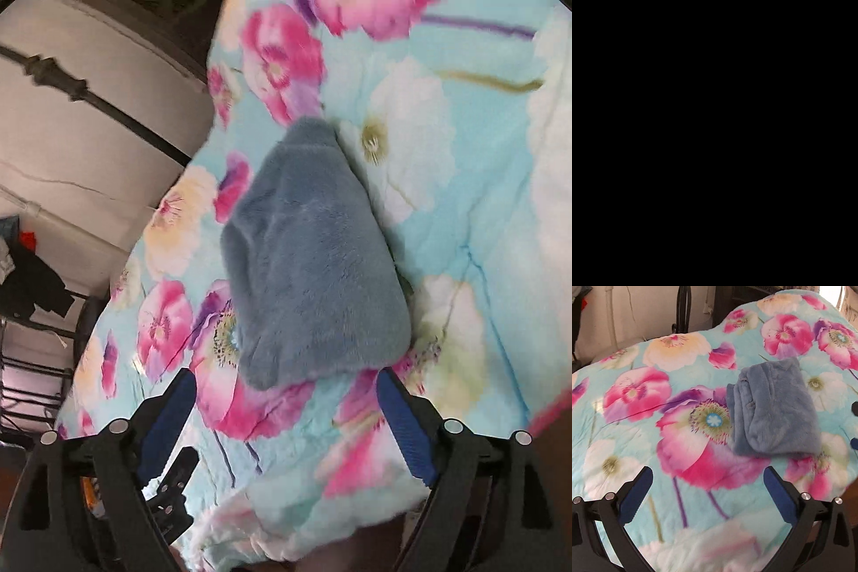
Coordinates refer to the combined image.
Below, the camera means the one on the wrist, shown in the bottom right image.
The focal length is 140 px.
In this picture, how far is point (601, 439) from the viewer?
217 millimetres

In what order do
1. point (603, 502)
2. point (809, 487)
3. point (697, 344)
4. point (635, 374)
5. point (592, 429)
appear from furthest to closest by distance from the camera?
point (697, 344), point (635, 374), point (592, 429), point (809, 487), point (603, 502)

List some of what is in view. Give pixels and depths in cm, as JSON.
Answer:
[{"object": "small blue fleece garment", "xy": [773, 409], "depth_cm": 21.4}, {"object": "flowered quilt", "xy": [621, 440], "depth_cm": 22.5}]

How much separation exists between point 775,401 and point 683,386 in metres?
0.219

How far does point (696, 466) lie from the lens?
0.220 m

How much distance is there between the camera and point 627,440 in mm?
227

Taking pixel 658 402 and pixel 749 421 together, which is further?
pixel 658 402

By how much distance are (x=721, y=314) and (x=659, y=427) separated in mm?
753

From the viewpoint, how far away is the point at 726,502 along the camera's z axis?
0.193 metres

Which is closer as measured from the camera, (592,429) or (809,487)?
(809,487)

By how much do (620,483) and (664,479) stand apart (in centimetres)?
8.3

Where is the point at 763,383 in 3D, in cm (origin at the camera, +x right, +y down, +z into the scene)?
(9.0, -8.5, 23.4)

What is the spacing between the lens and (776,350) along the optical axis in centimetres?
34.6

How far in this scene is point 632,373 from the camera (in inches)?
12.59

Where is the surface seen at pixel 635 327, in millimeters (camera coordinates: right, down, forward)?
(-477, -633, 547)

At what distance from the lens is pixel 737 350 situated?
41.5 cm

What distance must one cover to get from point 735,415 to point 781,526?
0.195 m

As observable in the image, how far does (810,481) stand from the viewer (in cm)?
17.0
